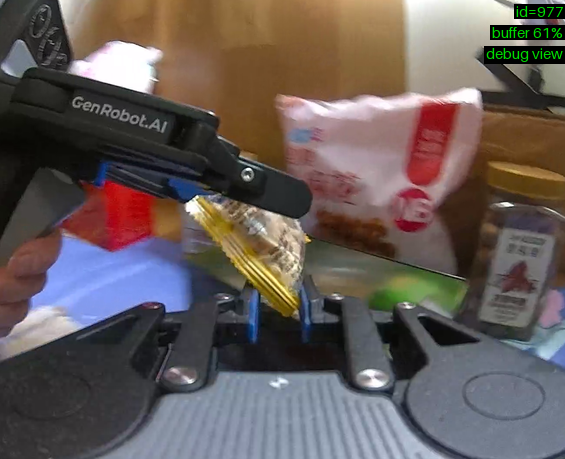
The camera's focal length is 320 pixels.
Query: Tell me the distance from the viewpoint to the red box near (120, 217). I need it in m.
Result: It's roughly 0.464 m from the lens.
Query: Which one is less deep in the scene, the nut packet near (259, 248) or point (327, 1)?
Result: The nut packet near (259, 248) sits closer.
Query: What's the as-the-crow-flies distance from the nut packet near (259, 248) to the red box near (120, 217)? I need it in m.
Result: My estimate is 0.405 m.
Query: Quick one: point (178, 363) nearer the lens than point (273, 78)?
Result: Yes.
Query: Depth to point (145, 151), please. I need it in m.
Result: About 0.091 m.
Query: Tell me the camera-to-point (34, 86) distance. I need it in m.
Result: Estimated at 0.077 m.
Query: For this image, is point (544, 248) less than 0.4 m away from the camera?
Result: Yes.
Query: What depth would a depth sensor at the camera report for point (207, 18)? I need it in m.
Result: It's about 0.411 m away.
